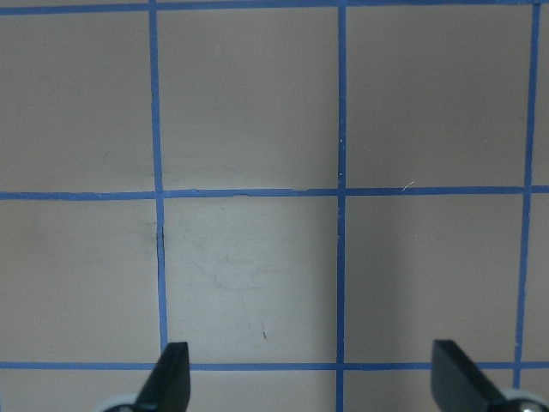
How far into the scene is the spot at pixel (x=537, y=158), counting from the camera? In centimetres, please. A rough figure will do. 51 centimetres
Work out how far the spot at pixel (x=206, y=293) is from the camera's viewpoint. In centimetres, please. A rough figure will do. 54 centimetres
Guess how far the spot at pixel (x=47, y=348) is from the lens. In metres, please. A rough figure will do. 0.55 metres
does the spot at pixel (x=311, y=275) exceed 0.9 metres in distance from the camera No
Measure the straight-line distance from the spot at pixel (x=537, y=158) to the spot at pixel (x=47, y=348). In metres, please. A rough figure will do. 0.70 metres
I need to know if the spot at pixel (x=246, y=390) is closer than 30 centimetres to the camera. No
